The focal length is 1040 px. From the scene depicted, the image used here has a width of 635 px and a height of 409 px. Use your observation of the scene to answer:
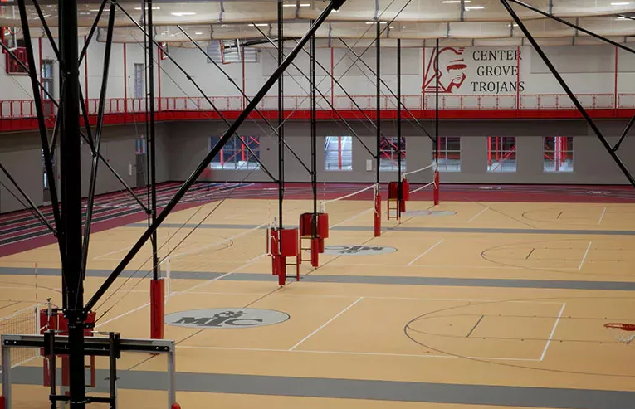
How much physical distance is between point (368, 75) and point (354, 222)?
63.3ft

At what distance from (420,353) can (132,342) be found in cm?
846

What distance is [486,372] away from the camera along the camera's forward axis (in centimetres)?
1574

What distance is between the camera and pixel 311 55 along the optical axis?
25209 mm

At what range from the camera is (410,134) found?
5390cm

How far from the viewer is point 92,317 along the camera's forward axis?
13821 millimetres

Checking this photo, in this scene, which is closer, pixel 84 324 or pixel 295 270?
pixel 84 324

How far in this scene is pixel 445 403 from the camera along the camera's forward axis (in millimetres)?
14091

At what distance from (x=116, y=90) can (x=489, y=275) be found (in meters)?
30.2

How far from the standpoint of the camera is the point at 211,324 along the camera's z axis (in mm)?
19487

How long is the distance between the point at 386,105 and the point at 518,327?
1392 inches

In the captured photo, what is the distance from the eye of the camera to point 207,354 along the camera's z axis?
56.4 ft

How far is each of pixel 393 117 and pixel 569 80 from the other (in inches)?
361

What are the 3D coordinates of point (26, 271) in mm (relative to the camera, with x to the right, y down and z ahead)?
(-7283, 1686, 26253)

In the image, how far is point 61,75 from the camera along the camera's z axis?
32.8ft

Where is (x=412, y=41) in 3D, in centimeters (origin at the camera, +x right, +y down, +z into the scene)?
(433, -744, 4769)

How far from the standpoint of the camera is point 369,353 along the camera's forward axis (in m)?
17.0

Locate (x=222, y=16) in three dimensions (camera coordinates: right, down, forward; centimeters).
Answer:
(-278, -549, 3046)

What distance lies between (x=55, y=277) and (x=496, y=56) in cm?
3360

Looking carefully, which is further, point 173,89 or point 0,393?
point 173,89

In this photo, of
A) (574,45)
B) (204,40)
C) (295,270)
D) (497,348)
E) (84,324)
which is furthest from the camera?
(574,45)

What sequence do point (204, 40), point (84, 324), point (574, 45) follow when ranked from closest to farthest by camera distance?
point (84, 324)
point (204, 40)
point (574, 45)

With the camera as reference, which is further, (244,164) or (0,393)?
(244,164)
